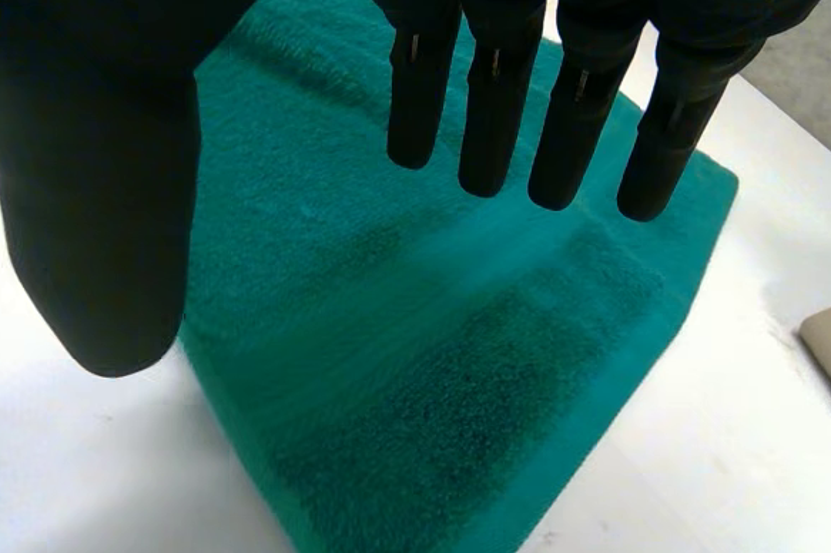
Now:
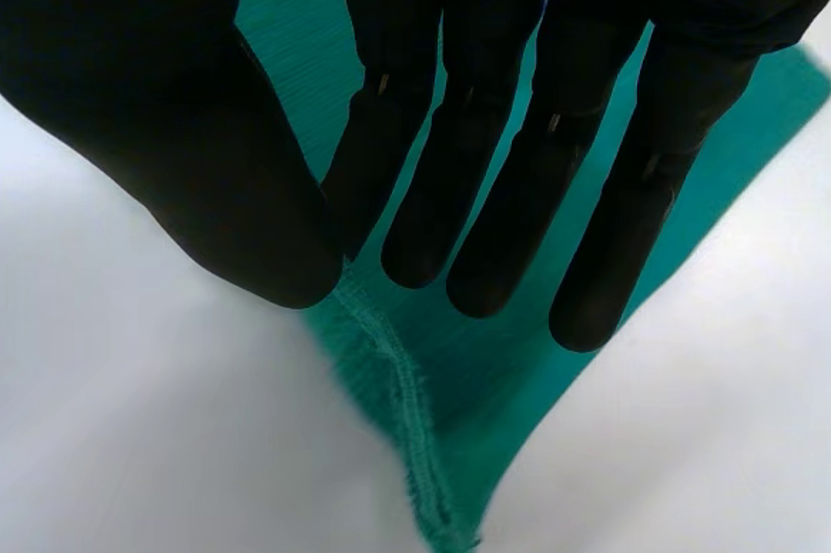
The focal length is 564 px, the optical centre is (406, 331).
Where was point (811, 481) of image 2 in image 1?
out of view
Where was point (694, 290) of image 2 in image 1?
[643, 449]
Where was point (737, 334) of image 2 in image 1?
[700, 491]
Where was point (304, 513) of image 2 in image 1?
out of view
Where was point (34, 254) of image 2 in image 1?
out of view
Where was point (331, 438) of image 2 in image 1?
out of view
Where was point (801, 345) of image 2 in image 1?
[762, 487]
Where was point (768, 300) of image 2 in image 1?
[715, 443]
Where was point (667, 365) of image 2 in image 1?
[643, 550]
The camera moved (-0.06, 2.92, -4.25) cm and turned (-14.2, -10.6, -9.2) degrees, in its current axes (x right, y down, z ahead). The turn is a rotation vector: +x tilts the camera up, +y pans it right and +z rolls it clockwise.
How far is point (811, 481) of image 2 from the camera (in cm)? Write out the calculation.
Same point in image 1: out of view, so can't triangulate
Depth ≈ 24.0 cm
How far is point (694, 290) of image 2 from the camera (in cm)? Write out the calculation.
Same point in image 1: (643, 449)
Lens distortion: small
With the camera's turn undone = (643, 449) rotated by (14.2, 10.6, 9.2) degrees = (755, 360)
Parallax in y = 360 - 290 = 70 px
Pixels from centre = 360 - 331 = 29 px
Depth = (focal length * move down - pixels from centre * move ahead) / parallax = (564 * 2.92 - 29 * (-4.25)) / 70 = (1646.88 - (-123.25)) / 70 = 1770.13 / 70 = 25.3 cm
